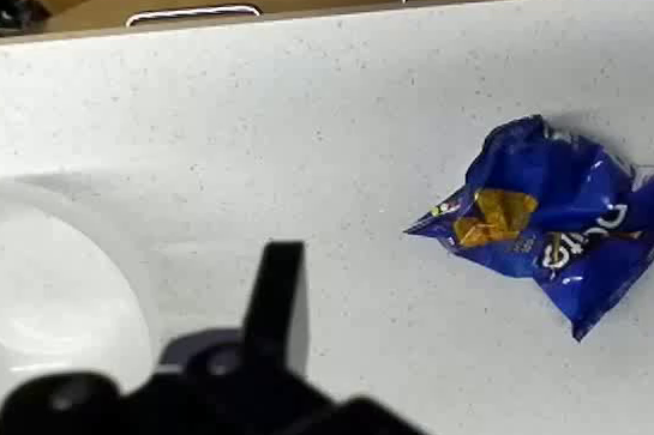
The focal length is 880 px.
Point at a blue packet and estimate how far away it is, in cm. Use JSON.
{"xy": [558, 215], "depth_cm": 54.3}
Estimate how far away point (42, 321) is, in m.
0.612
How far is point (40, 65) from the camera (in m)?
0.555
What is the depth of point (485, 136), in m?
0.571
